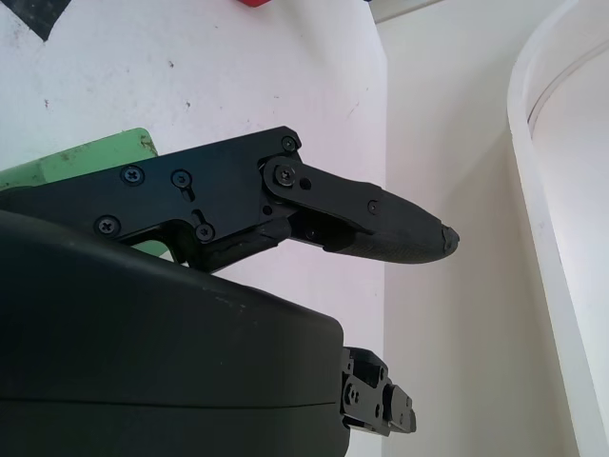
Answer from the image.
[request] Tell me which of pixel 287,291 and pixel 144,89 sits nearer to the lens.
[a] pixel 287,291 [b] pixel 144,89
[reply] b
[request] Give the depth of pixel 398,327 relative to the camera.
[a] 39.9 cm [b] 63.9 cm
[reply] b
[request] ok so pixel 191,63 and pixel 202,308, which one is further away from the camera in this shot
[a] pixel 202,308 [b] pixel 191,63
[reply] b
